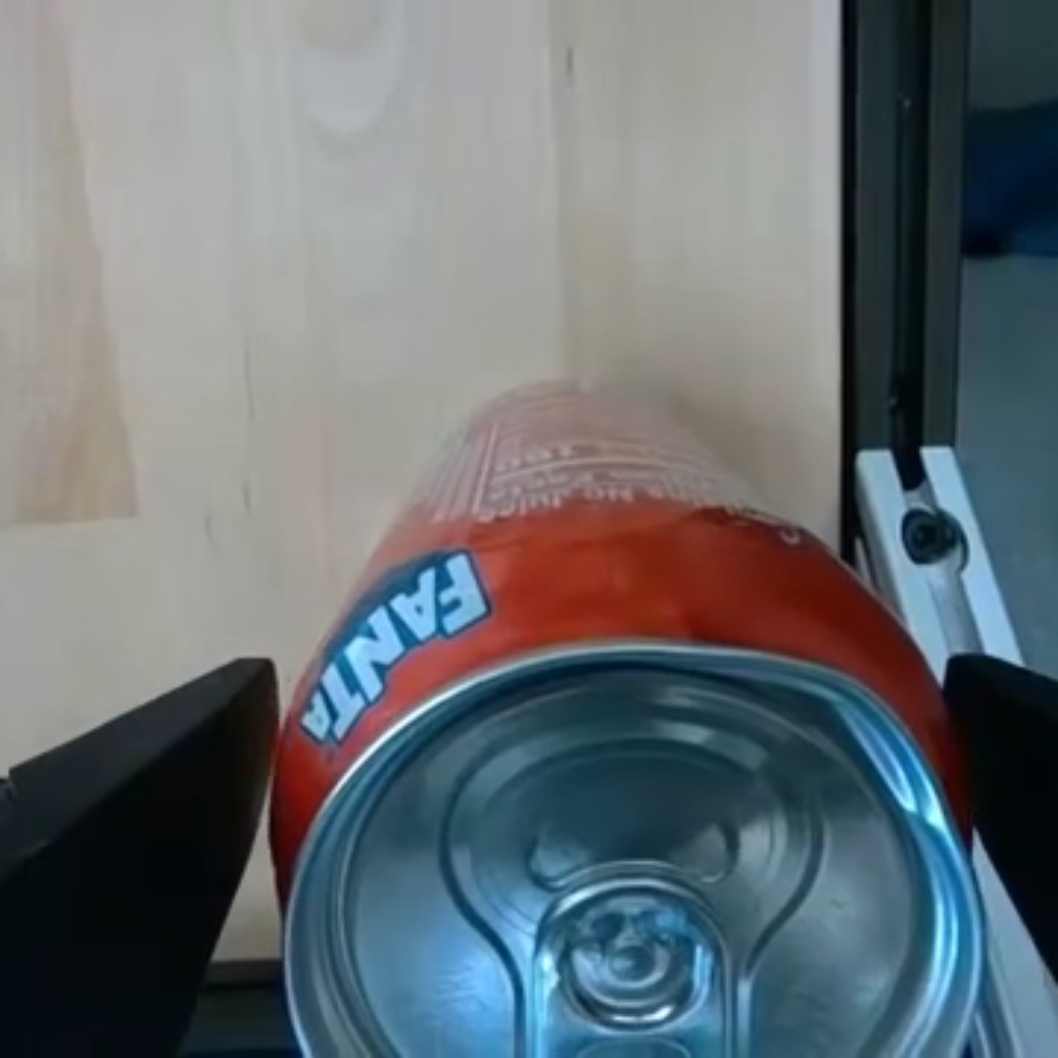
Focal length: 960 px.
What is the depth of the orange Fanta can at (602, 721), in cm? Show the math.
Actual size ≈ 5.4 cm
Edge pixels: (286, 721), (947, 721)
Size in the image = 947 − 286 = 661 px
Depth = focal length × actual size / size in the image = 960 × 5.4 / 661 = 7.8 cm
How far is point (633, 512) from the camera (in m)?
0.08
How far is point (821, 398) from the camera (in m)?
0.18
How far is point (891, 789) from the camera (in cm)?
7.3
